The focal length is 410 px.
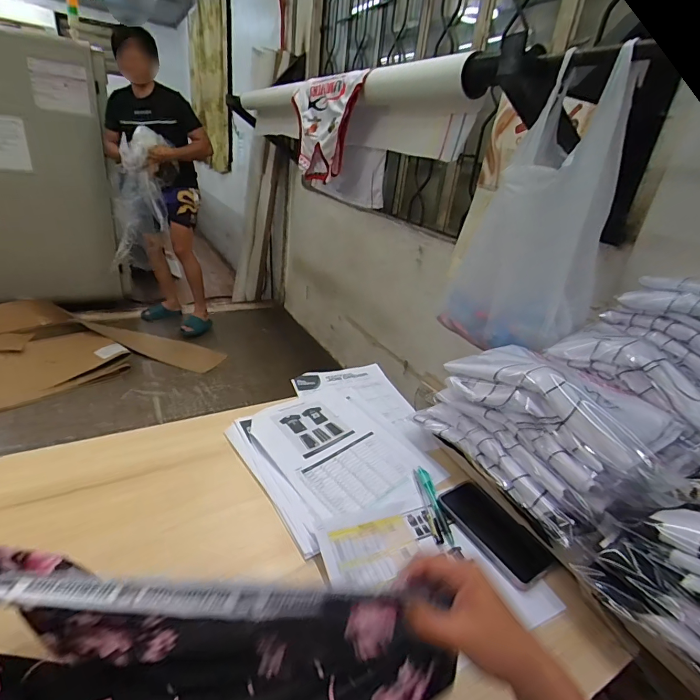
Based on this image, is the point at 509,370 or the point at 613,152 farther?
the point at 613,152

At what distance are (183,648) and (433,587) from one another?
21.1 cm

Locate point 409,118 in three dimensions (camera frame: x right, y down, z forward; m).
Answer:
(0.164, -0.639, 1.137)

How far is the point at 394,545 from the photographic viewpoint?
572 millimetres

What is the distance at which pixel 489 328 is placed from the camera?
2.774ft

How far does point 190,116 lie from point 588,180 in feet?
7.364

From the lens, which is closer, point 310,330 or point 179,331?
point 179,331

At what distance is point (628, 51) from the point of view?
2.073ft

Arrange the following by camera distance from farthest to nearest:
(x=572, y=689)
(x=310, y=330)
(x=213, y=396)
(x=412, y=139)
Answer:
(x=310, y=330)
(x=213, y=396)
(x=412, y=139)
(x=572, y=689)

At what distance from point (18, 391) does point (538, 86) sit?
2.280 meters

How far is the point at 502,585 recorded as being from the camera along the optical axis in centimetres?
55.3

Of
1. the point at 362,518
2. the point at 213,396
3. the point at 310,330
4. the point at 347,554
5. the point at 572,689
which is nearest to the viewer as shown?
the point at 572,689

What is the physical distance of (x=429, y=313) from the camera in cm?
167.4

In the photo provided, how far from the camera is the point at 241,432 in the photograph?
705 mm

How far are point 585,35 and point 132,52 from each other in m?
2.045

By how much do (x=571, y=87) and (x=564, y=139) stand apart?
0.093 m

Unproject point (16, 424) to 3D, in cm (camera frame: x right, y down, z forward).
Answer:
(-137.1, 30.5, 169.5)

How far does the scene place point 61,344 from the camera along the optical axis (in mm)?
2198

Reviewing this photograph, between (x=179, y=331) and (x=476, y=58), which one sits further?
(x=179, y=331)

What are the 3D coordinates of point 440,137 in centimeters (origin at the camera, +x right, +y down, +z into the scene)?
(23.4, -54.8, 106.3)

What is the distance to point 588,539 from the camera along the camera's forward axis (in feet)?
1.619

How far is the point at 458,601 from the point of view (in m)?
0.315

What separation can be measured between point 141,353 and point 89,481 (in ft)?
5.734
